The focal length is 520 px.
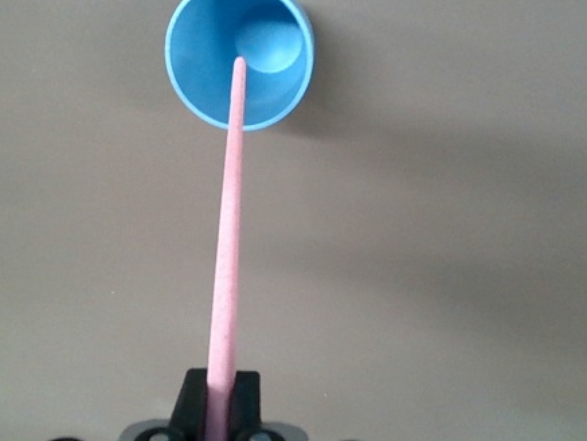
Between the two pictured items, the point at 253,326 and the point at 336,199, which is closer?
the point at 336,199

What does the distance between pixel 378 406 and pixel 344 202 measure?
0.671 feet

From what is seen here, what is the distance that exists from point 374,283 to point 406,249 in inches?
1.55

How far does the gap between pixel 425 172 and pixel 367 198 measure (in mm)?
46

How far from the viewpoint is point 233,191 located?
199mm

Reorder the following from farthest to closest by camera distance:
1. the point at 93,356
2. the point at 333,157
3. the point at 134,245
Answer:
the point at 93,356 → the point at 134,245 → the point at 333,157

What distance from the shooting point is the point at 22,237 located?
45.0 centimetres

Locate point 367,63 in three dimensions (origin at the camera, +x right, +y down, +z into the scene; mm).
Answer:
(50, -107, 358)

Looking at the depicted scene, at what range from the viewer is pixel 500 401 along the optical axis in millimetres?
465

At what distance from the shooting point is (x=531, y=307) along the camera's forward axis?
42.3 cm

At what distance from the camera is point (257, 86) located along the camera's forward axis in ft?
1.09

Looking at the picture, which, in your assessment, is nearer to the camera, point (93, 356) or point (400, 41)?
point (400, 41)

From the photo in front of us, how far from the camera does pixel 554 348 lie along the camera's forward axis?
436 millimetres

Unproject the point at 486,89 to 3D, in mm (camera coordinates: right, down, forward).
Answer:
(130, -88, 357)

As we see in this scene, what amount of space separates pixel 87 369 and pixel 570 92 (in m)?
0.48

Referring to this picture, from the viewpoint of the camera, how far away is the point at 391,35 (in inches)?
13.73

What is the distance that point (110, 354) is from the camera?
495 millimetres

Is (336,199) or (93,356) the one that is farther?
(93,356)

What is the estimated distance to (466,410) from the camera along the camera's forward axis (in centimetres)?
47.3

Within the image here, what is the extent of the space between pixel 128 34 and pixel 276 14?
0.11m

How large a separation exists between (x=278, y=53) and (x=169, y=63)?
0.309 feet

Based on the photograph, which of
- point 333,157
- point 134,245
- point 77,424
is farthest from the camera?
point 77,424

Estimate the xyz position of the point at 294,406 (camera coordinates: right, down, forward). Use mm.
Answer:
(1, 176, 495)
